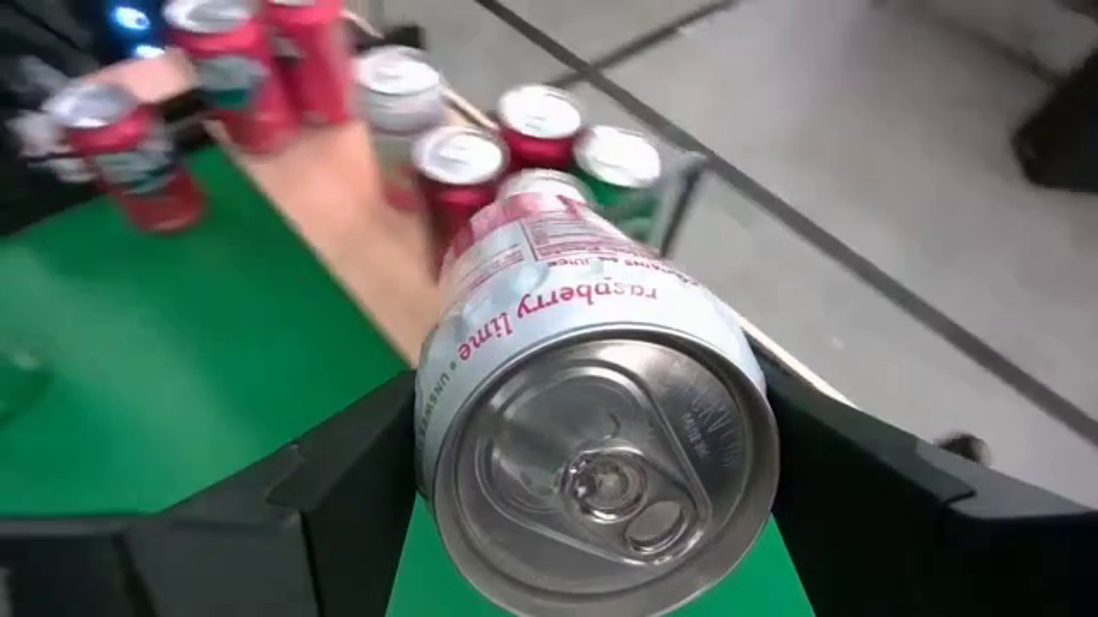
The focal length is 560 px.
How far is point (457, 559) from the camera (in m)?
0.088
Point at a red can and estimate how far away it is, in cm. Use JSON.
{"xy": [218, 35], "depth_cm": 41.1}
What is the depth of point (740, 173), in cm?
179.2
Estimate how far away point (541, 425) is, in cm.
8.3
